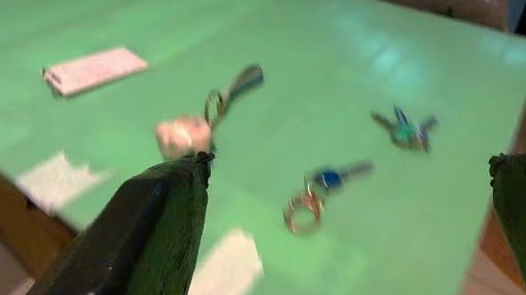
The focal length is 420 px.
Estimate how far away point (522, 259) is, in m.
0.09
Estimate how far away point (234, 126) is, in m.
0.33
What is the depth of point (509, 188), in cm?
9.6
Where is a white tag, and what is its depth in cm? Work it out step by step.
Location: (70, 77)
Opposite edges: (50, 84), (136, 55)
Apparent size = sqrt((136 - 50)^2 + (84 - 55)^2) = 91 px
Real size ≈ 7.8 cm
Distance from the camera = focal length * real size / apparent size = 420 * 7.8 / 91 = 36.0 cm
